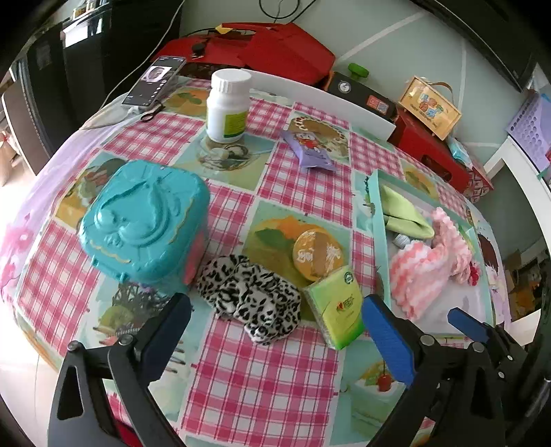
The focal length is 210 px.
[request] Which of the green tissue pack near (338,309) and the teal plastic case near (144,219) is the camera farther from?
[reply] Probably the green tissue pack.
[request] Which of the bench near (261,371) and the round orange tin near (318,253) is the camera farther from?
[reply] Probably the round orange tin.
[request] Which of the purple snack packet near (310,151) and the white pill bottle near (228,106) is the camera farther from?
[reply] Probably the purple snack packet.
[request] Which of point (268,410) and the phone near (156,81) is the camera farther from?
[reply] Probably the phone near (156,81).
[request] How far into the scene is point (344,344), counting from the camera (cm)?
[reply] About 15.7 cm.
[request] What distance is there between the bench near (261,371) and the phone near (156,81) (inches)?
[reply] About 19.5 in apart.
